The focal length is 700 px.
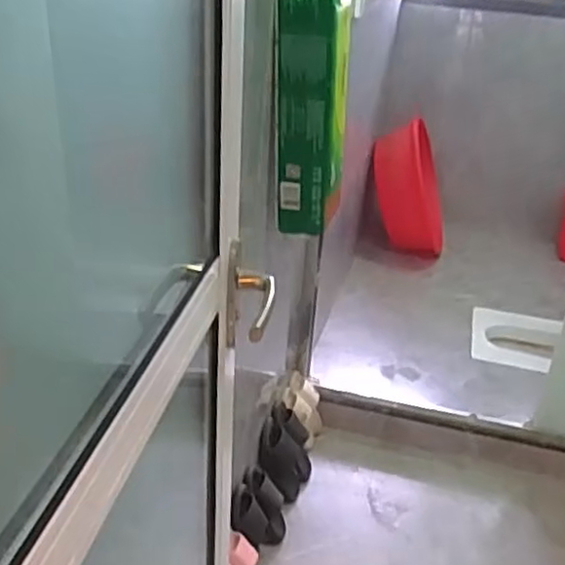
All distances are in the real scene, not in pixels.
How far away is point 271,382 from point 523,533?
88.1cm

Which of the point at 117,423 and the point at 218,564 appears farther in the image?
the point at 218,564

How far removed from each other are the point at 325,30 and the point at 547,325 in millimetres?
1869

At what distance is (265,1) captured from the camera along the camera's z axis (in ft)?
4.21

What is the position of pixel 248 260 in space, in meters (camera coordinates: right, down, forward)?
(-0.073, -0.047, 1.546)

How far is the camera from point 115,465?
1.800ft

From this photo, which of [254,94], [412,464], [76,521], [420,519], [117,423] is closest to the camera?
[76,521]

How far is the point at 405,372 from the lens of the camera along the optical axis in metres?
2.50

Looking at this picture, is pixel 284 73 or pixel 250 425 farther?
pixel 250 425

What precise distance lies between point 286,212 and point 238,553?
81.4 centimetres

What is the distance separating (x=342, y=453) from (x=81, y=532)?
1855 millimetres

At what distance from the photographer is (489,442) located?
218.1 cm

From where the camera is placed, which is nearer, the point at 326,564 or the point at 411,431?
the point at 326,564

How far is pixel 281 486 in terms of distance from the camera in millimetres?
1928

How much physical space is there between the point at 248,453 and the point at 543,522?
2.975 ft

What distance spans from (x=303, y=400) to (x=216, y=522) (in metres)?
1.18

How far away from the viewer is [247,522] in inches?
67.30

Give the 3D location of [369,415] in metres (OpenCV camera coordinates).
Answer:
(0.295, 0.449, 2.328)

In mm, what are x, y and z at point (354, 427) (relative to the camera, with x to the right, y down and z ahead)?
(241, 486, 2311)

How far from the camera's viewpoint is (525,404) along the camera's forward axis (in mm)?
2432

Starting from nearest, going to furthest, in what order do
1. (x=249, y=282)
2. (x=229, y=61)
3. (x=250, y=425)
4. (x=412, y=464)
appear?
1. (x=229, y=61)
2. (x=249, y=282)
3. (x=250, y=425)
4. (x=412, y=464)

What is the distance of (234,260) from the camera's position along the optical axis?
2.848 feet

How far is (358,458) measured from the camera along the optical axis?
2.27m
